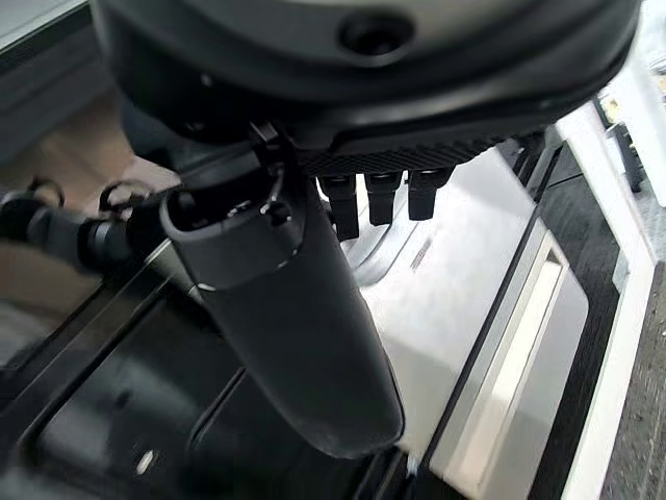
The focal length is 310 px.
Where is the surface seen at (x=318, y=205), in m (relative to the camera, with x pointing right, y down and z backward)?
(-0.003, -0.011, -0.063)

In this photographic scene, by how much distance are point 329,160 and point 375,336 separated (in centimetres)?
4.6

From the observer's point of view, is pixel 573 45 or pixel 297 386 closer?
pixel 573 45

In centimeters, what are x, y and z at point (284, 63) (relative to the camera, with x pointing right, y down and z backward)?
(-0.6, -2.4, -3.9)

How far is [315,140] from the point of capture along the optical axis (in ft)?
0.16

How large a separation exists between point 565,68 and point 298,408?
7.5 centimetres

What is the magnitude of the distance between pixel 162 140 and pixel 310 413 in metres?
0.06

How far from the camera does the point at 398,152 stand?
0.07m

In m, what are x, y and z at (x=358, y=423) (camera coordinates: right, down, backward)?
(0.007, 0.042, -0.080)

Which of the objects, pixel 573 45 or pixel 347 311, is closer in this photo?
pixel 573 45

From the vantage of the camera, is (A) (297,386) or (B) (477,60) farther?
(A) (297,386)

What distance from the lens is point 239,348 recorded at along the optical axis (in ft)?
0.20

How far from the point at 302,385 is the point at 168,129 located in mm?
54

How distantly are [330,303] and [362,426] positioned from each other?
39 millimetres

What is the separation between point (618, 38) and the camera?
0.04 metres

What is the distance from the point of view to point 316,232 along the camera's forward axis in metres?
0.06

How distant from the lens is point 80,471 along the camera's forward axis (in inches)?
6.64

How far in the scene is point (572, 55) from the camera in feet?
0.13

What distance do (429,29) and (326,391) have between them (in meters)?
0.07

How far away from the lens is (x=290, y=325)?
0.06 m

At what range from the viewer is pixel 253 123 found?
46 mm
